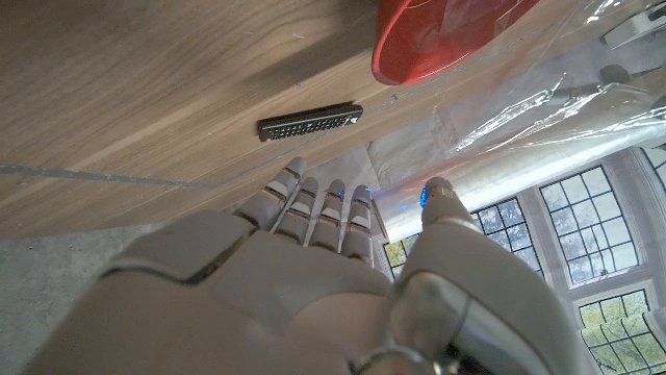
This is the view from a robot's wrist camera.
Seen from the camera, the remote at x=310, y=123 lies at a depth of 34.6 cm.
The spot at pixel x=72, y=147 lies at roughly 22.1 cm from the camera.
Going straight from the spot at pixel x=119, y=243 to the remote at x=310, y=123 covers 49.3 cm.
